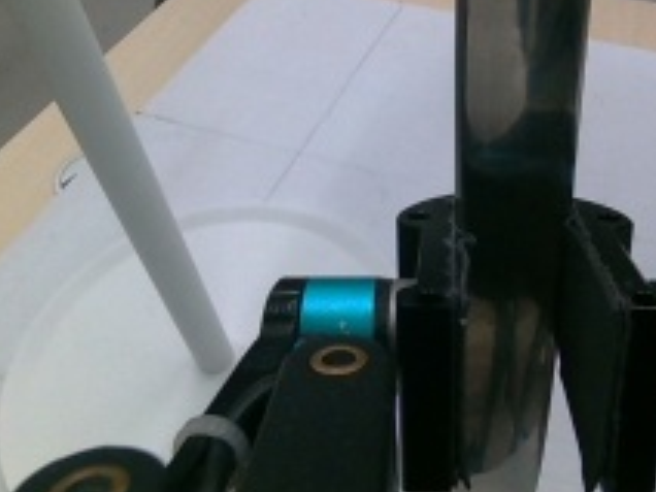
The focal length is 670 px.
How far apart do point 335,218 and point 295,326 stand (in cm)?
34.3

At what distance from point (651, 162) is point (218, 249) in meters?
0.286

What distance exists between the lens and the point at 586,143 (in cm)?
44.2

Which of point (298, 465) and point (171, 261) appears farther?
point (171, 261)

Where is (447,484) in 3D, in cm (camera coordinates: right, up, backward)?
(1.5, -3.0, -8.4)

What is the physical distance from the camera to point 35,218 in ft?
1.536

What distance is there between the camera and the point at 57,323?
1.277ft

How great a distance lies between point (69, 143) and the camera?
1.688 ft

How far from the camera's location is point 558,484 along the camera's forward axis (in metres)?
0.305

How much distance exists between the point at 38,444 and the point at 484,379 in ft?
1.006

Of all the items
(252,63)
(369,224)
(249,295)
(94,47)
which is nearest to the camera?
(94,47)

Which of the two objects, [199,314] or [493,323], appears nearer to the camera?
[493,323]

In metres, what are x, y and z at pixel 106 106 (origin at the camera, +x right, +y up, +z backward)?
(-0.071, 0.046, -0.233)

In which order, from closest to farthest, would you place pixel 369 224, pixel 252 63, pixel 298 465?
pixel 298 465, pixel 369 224, pixel 252 63

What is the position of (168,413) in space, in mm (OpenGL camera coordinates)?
(-75, -81, -347)

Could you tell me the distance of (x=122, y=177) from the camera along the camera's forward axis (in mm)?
254

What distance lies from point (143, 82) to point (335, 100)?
0.530 ft

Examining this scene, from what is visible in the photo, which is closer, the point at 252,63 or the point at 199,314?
the point at 199,314

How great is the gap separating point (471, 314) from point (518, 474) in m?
0.032

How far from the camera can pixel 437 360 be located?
7.9cm

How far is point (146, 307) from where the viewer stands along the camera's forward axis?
1.273 feet

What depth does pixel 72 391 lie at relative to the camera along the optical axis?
14.24 inches
